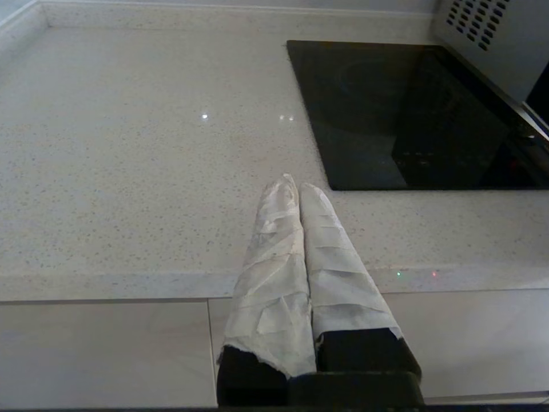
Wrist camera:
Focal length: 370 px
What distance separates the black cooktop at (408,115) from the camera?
about 21 in
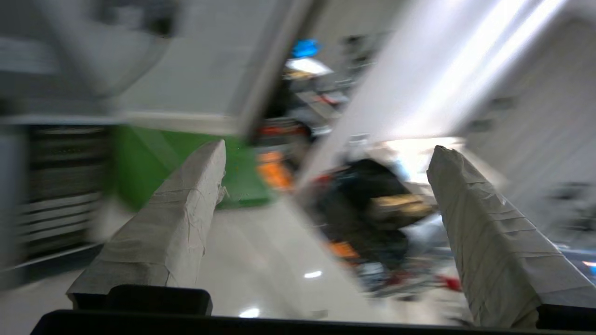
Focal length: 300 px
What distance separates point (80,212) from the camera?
about 16 in
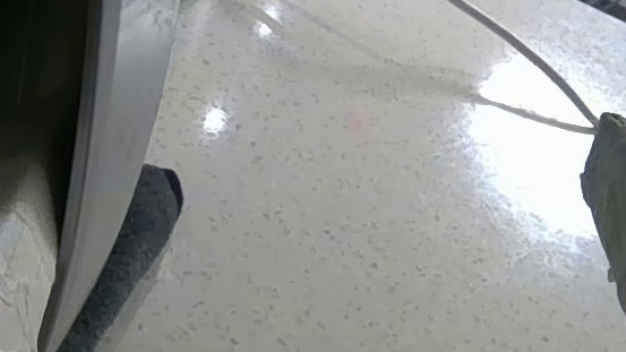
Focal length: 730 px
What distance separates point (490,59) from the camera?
about 22 in
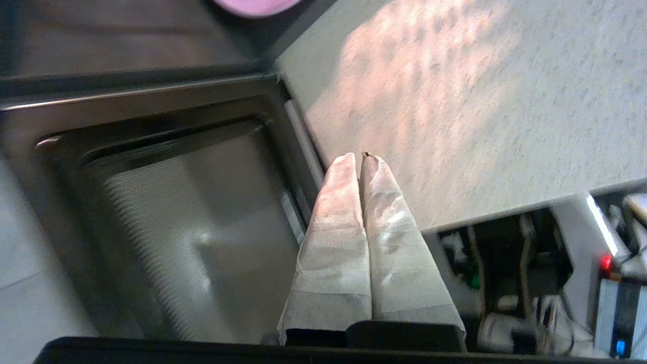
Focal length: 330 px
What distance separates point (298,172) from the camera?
about 15 in
